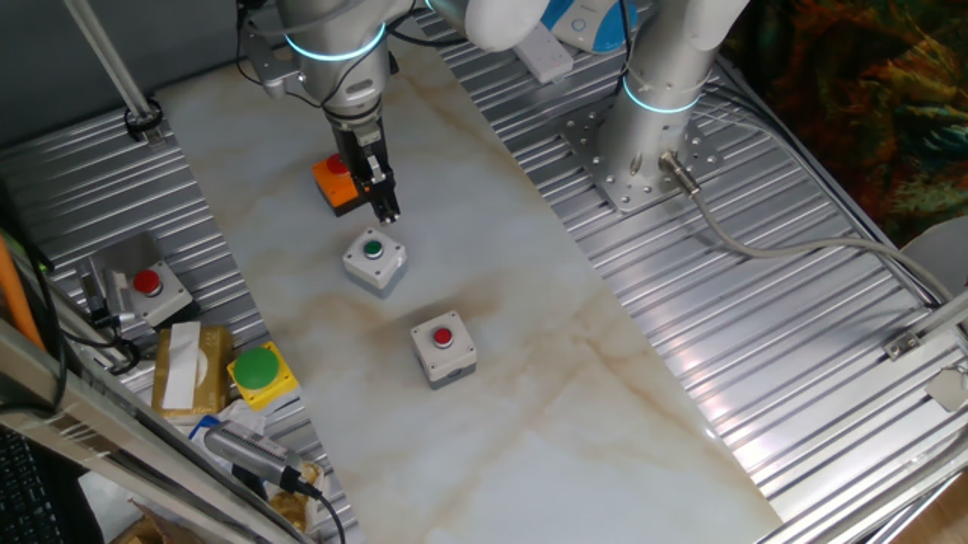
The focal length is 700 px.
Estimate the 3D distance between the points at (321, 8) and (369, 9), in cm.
5.1
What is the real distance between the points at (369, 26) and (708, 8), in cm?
46.1
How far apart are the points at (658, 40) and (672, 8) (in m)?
0.061
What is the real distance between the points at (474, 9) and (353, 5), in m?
0.113
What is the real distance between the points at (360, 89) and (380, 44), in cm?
5.0
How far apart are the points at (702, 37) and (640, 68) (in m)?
0.113
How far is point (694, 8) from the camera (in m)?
0.888
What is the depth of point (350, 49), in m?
0.675
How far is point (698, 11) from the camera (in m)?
0.890
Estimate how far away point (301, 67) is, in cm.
70.7
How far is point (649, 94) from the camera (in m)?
1.059
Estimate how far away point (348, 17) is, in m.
0.642
